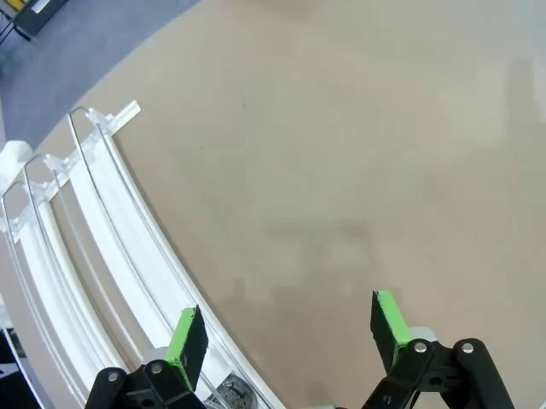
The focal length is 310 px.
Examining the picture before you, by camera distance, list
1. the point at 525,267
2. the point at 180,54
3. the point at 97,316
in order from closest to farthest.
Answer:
the point at 525,267
the point at 97,316
the point at 180,54

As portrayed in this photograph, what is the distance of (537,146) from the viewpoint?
219mm

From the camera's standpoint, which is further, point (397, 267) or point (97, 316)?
point (97, 316)

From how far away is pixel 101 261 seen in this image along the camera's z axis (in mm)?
267

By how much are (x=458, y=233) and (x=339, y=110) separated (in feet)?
0.479

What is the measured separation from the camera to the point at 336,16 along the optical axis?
0.269m

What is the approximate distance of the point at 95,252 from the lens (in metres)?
0.269

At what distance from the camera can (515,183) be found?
220 mm

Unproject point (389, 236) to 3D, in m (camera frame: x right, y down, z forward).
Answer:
(0.092, 0.021, 0.234)

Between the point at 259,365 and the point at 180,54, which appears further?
the point at 180,54

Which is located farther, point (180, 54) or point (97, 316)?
point (180, 54)

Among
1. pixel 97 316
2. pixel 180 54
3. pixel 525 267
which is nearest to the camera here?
pixel 525 267

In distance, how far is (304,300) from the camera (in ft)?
0.779

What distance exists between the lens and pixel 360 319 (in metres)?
0.229

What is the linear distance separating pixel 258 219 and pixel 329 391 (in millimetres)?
157

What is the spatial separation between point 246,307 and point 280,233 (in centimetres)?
6.6

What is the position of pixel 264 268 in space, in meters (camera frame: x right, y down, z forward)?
(-0.007, 0.048, 0.246)

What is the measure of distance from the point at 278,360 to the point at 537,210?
0.891 feet

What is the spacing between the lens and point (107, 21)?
117.6 cm

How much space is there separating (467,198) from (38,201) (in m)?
0.444

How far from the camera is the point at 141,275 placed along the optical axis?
255mm

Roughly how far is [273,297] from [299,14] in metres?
0.276

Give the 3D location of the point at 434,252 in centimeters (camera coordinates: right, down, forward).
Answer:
(13.1, 3.5, 22.6)
